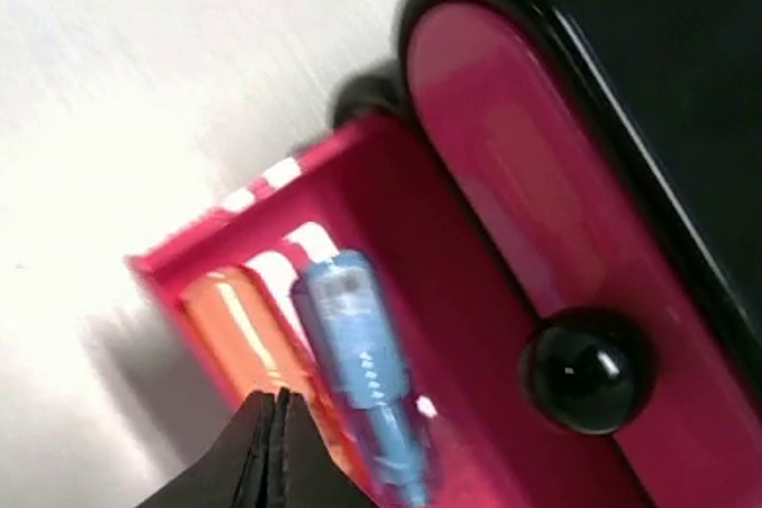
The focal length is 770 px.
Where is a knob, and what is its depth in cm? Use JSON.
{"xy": [587, 364], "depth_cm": 17.1}
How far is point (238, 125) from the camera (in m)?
0.323
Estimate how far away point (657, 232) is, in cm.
15.6
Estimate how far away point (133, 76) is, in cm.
31.4
